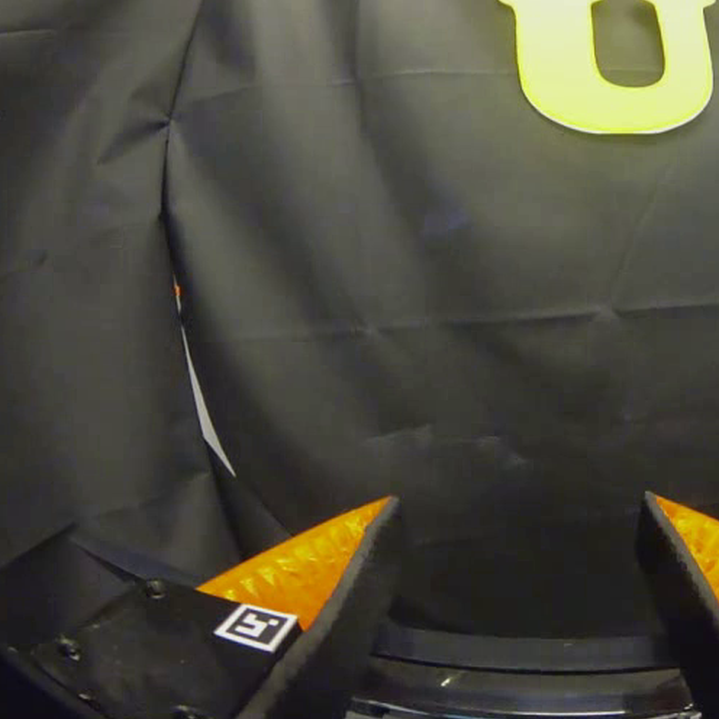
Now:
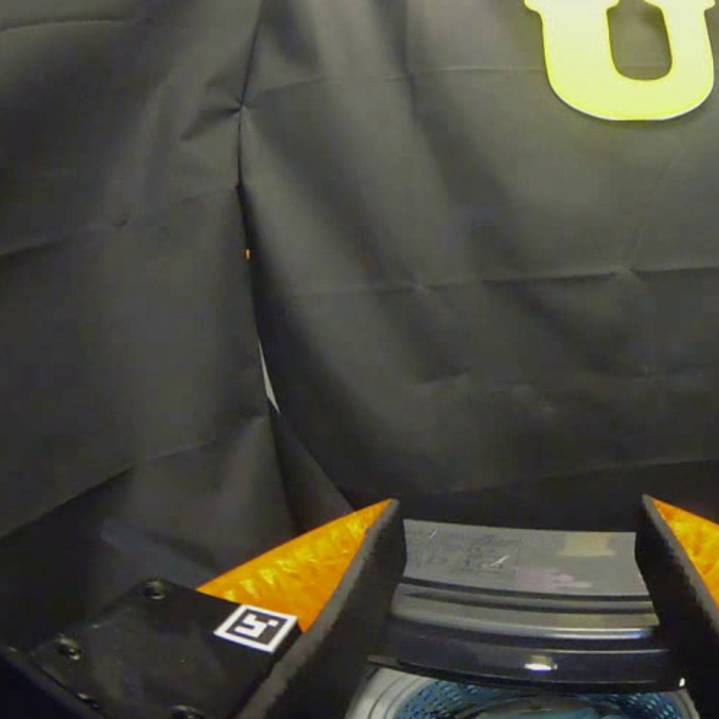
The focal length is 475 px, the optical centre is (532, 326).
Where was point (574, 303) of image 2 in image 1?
[547, 347]
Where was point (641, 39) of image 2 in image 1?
[630, 40]
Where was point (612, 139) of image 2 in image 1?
[593, 156]
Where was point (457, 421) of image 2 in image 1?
[417, 475]
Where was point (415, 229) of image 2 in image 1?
[363, 263]
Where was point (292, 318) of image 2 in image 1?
[229, 365]
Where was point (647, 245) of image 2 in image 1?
[631, 280]
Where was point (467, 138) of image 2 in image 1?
[424, 154]
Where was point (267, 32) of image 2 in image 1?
[202, 34]
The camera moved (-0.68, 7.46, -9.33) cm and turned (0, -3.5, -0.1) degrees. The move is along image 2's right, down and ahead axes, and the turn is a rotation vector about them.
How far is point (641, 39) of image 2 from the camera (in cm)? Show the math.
Same point in image 1: (630, 40)
Lens distortion: too large to triangulate
Depth: about 65.9 cm
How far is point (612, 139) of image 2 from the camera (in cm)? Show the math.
Same point in image 1: (593, 156)
Lens distortion: too large to triangulate
Depth: about 70.4 cm
